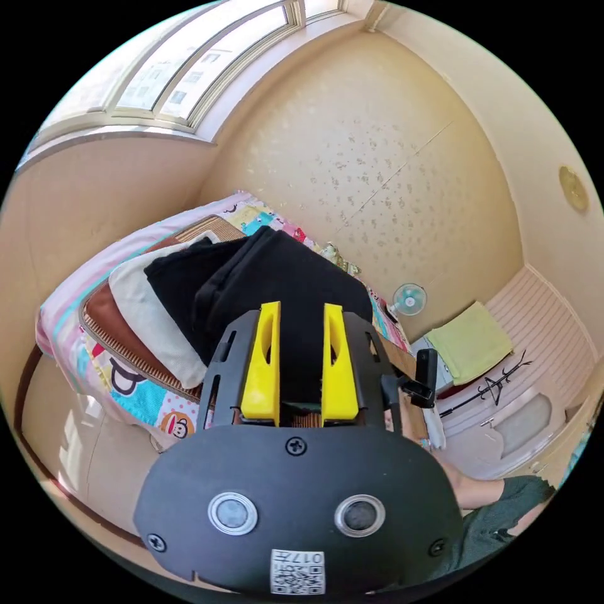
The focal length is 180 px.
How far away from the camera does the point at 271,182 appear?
1697mm

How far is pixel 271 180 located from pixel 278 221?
0.537m

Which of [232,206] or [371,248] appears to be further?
[371,248]

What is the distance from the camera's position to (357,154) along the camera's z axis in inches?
56.85

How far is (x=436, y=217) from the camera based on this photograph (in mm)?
1779

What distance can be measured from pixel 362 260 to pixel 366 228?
0.432m

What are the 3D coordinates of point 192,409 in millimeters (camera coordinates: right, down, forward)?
(-253, 230, 317)

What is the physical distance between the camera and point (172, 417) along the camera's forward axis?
280mm

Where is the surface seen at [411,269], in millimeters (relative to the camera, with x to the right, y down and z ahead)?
(1571, -567, 2309)

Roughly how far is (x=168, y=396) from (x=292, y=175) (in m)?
2.150

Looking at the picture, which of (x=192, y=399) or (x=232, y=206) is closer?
(x=192, y=399)

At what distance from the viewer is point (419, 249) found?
82.75 inches

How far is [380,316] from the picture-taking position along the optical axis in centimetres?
207.5

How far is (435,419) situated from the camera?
1.155m

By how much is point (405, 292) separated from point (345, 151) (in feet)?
6.191

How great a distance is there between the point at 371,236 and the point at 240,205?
5.142 feet

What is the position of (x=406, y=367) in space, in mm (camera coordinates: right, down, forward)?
(1030, 595, 1572)

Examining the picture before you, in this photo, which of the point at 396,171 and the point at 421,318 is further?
the point at 421,318

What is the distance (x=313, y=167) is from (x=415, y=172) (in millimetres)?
1208

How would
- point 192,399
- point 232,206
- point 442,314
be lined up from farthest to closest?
point 442,314, point 232,206, point 192,399

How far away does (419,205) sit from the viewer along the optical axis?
172.3 cm

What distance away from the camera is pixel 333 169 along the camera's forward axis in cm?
158.4

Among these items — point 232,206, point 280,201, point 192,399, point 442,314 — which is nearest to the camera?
point 192,399
